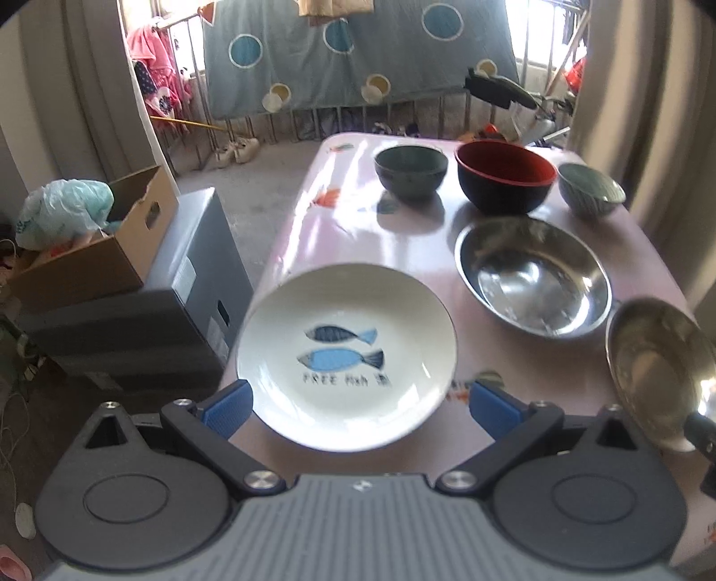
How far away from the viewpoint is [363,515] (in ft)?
0.165

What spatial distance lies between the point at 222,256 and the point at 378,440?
0.681 m

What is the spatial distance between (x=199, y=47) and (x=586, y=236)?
114.89 inches

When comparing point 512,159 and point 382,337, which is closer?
point 382,337

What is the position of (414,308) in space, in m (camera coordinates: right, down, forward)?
(0.053, 0.002, 0.324)

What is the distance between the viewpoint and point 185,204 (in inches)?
27.38

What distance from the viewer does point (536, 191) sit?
1.205 ft

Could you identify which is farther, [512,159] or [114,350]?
[114,350]

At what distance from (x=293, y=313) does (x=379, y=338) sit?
0.301ft

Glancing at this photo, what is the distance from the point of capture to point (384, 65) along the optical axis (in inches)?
55.92

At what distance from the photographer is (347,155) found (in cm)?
59.9

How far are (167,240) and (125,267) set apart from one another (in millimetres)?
143

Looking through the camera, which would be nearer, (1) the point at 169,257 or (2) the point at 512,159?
(2) the point at 512,159

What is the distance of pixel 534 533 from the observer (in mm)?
41

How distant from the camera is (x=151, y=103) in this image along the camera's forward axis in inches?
60.12

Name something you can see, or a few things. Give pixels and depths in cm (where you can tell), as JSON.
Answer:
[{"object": "white fish plate", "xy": [347, 355], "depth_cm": 31.0}, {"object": "larger red-lined black bowl", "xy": [504, 175]}, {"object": "ribbed pale green bowl", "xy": [591, 189]}, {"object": "glossy pink table", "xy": [403, 250], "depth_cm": 40.8}, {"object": "dark green bowl", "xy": [411, 171]}]

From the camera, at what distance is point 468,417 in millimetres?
264

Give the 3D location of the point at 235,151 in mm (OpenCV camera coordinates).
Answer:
(-743, -919, 1728)
